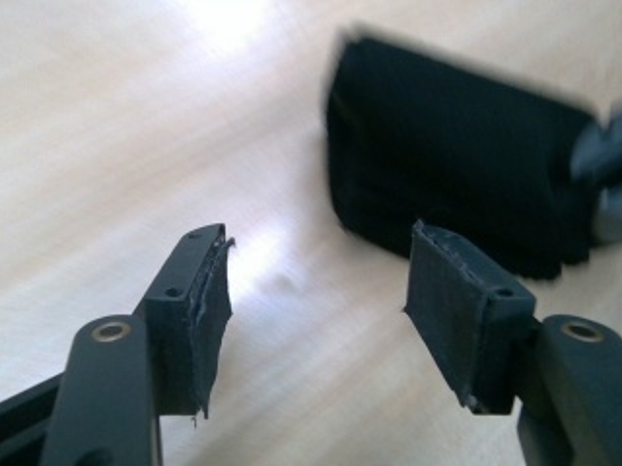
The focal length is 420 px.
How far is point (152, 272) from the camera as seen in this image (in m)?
0.130

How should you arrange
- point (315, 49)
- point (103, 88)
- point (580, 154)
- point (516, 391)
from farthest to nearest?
1. point (315, 49)
2. point (103, 88)
3. point (580, 154)
4. point (516, 391)

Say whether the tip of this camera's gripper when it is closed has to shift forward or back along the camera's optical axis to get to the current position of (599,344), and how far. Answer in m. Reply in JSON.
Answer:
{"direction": "back", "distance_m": 0.050}

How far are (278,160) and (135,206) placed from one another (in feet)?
0.177

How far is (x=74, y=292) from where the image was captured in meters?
0.123

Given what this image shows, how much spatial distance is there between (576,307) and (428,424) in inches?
2.63

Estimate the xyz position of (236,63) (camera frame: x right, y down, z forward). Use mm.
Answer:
(-32, -71, 175)

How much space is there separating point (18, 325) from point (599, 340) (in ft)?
0.454

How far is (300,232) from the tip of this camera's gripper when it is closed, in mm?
31

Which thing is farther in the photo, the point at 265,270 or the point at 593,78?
the point at 593,78

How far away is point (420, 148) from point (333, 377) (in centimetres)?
7.2

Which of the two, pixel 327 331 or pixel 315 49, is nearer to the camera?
pixel 327 331

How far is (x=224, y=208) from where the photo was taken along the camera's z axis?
0.472 feet

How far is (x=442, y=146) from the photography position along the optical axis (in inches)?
4.87

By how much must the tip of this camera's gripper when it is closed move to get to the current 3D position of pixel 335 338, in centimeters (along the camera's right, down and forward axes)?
(0.7, 2.5, 1.6)

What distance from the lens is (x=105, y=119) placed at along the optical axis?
15.3 centimetres

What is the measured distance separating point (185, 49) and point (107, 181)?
0.232 feet

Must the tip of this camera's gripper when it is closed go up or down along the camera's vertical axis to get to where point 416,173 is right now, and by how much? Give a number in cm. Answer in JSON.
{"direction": "up", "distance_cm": 2.3}

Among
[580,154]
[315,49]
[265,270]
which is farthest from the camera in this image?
[315,49]

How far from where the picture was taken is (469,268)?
7.6cm

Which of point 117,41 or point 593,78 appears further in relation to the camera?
point 593,78

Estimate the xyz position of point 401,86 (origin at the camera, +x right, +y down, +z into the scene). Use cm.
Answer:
(2.6, -4.3, 12.6)

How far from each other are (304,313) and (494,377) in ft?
0.220

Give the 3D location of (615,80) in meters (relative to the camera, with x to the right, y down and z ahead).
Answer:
(0.137, -0.069, 0.202)

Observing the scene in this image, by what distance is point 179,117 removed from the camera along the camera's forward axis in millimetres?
158

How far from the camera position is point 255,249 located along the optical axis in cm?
13.9

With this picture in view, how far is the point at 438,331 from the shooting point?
85 mm
